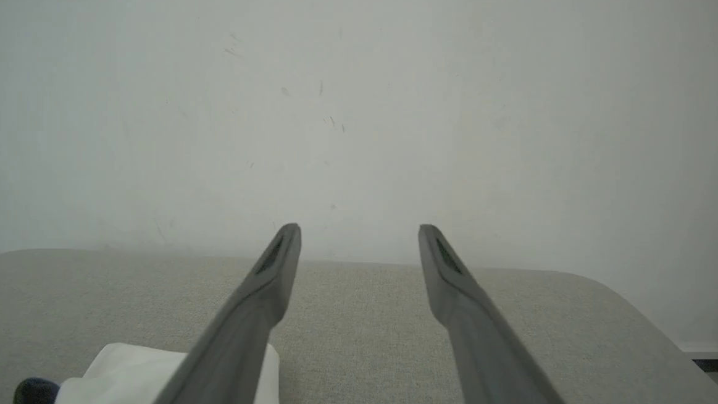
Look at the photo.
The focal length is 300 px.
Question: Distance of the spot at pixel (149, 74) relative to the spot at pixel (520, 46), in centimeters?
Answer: 62.7cm

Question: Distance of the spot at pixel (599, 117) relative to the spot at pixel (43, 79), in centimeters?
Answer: 101.1cm

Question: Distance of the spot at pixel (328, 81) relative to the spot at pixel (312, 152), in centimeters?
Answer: 12.7cm

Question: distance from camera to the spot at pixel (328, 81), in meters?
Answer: The depth is 0.501m.

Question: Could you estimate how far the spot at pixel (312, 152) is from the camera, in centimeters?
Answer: Roughly 55.3cm.

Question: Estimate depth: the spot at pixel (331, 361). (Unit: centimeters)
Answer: It's about 28.6cm away.

